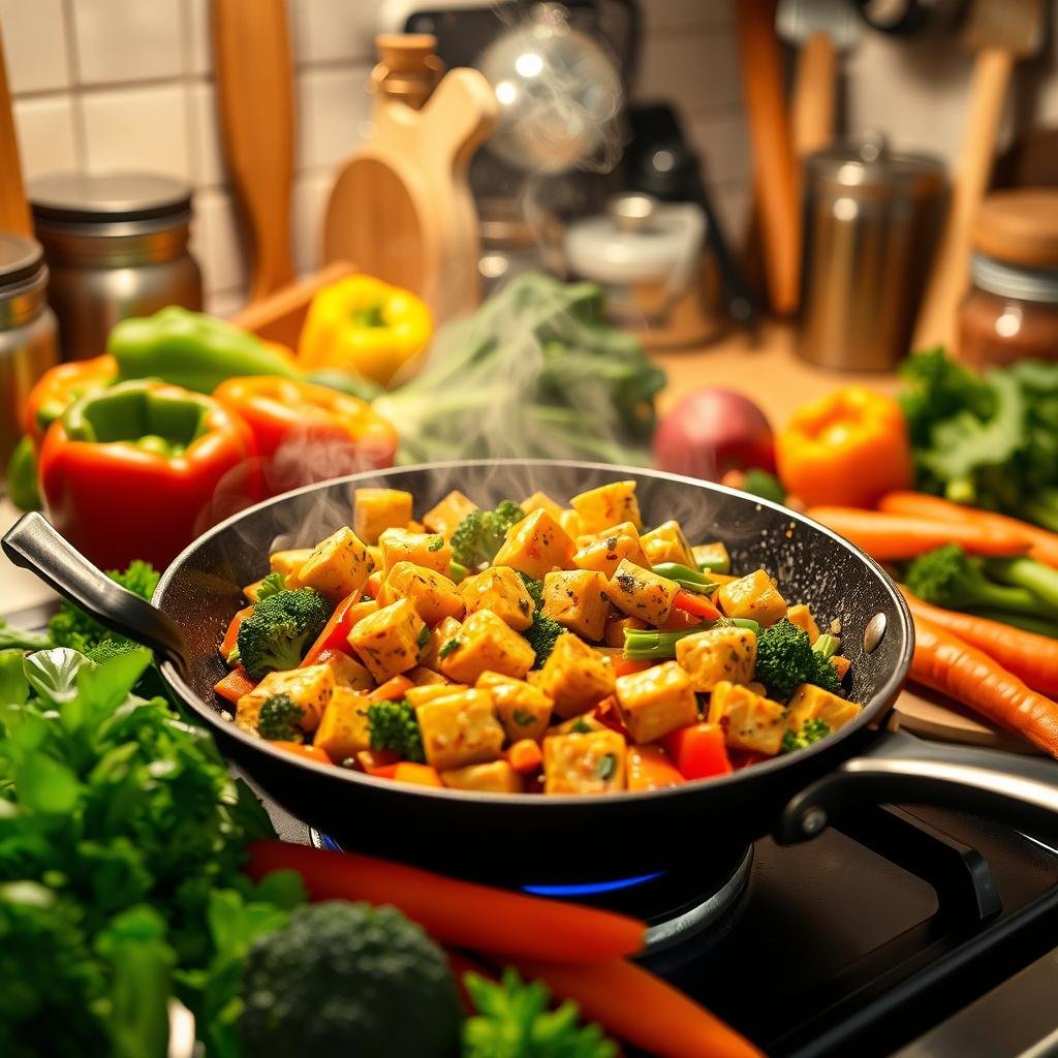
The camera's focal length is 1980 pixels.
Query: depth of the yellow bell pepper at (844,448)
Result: Close to 124.2 centimetres.
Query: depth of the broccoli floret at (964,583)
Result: Close to 113.6 centimetres.
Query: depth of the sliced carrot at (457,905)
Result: Close to 83.4 centimetres.
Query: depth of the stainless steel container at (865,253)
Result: Close to 155.0 centimetres.
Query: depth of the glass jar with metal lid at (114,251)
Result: Close to 127.8 centimetres.
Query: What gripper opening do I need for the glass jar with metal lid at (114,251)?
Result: 10.6 centimetres or so.
